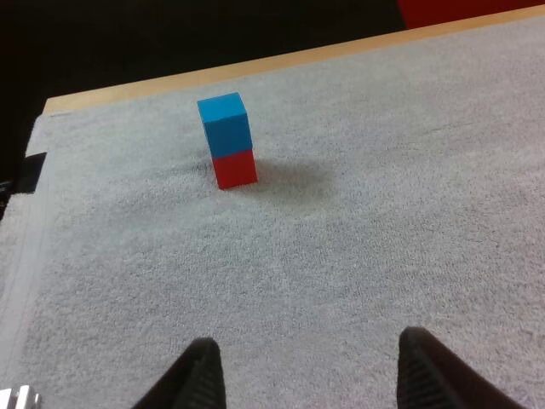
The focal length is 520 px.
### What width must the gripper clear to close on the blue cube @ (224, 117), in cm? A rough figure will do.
4 cm

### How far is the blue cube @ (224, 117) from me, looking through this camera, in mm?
456 mm

